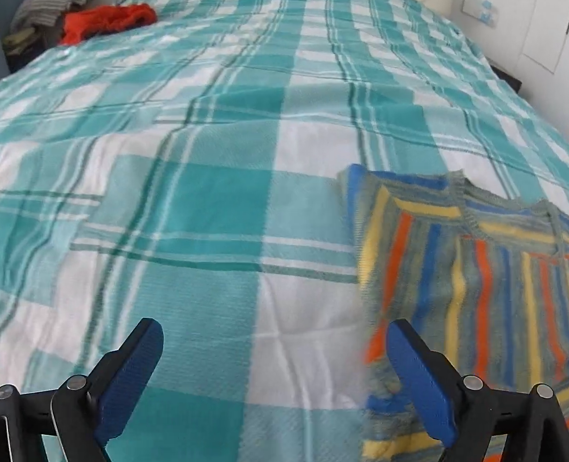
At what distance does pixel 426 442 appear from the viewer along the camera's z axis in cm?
10.4

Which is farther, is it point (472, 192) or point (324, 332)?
point (472, 192)

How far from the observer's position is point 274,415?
0.384ft

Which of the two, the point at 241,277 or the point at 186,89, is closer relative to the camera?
the point at 241,277

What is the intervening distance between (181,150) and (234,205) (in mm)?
73

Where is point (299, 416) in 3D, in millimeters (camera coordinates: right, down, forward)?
(8, 88, 118)

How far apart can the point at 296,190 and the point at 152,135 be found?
0.135 m

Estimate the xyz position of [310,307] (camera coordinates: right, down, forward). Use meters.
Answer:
(0.014, 0.041, 0.153)

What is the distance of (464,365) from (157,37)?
32.88 inches

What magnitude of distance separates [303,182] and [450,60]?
83.6 cm

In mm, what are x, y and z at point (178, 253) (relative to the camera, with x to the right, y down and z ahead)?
(-64, 13, 168)

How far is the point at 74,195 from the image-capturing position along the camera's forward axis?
18.7cm

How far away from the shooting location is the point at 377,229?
0.583 feet

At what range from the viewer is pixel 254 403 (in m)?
0.120

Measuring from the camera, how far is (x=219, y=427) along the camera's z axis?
11.1 centimetres

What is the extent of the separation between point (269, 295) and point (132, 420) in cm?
10.0

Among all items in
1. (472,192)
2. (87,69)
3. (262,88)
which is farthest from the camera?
(87,69)

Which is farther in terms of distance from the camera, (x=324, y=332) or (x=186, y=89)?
(x=186, y=89)

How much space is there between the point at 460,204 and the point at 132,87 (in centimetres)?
41.1

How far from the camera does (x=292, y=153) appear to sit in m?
0.233

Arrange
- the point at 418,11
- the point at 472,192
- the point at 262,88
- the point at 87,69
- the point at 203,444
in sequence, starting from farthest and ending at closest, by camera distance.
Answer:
the point at 418,11 → the point at 87,69 → the point at 262,88 → the point at 472,192 → the point at 203,444

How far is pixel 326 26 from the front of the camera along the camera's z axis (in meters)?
0.717

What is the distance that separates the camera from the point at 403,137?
0.271 metres
